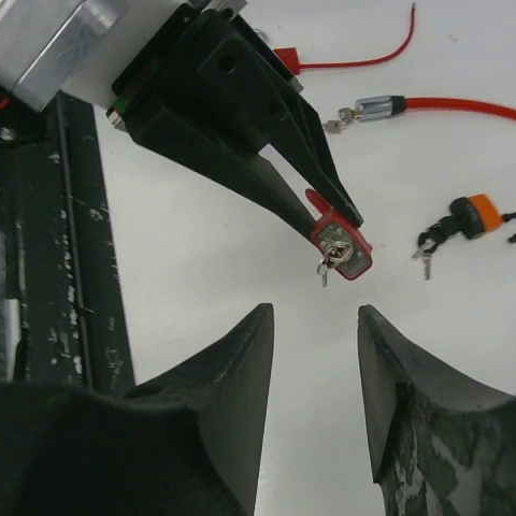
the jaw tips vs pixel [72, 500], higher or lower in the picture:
higher
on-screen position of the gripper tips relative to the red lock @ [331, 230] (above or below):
below
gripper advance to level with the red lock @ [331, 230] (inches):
2.7
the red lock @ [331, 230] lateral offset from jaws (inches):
0.3 right
